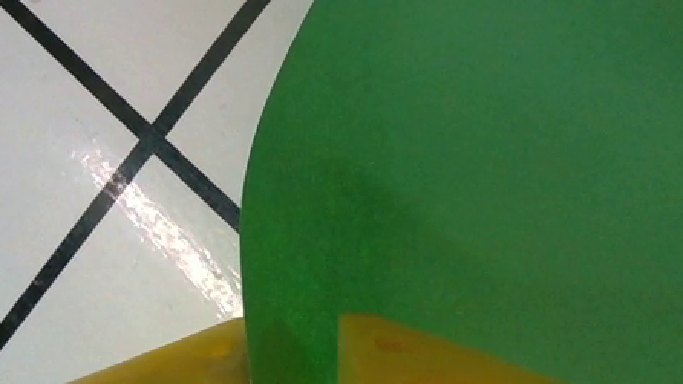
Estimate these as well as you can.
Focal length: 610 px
The green sheet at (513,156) is at a depth of 3.8 in.
To point right at the green sheet, I need to shift 1.4 in right and 1.0 in up.
